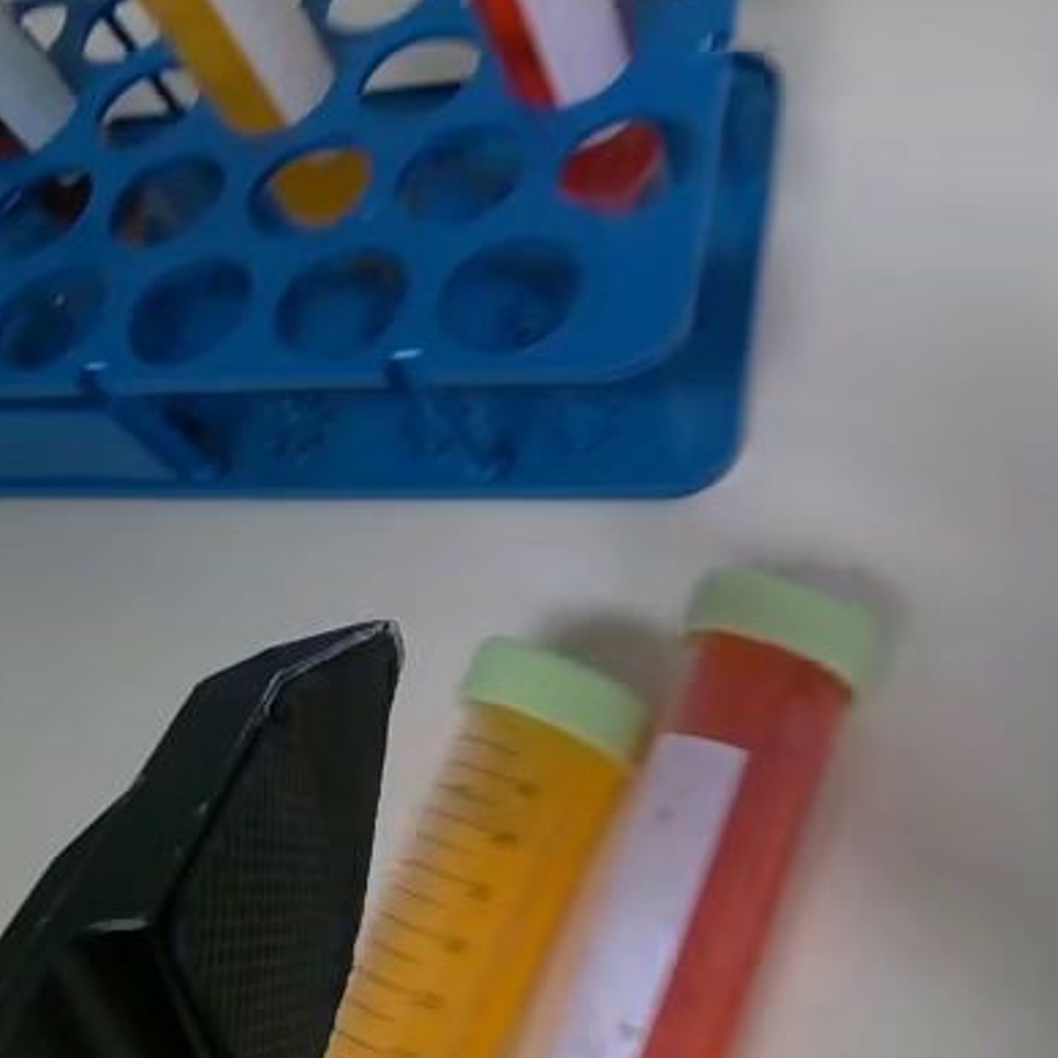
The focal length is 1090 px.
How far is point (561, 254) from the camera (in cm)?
20.2
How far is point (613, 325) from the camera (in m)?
0.191
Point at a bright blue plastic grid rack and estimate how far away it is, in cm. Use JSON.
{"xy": [480, 333], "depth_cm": 20.4}
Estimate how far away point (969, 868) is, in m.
0.182
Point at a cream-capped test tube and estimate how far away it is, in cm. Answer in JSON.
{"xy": [232, 20], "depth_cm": 21.2}
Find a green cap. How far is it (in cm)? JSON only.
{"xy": [509, 673], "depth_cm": 18.9}
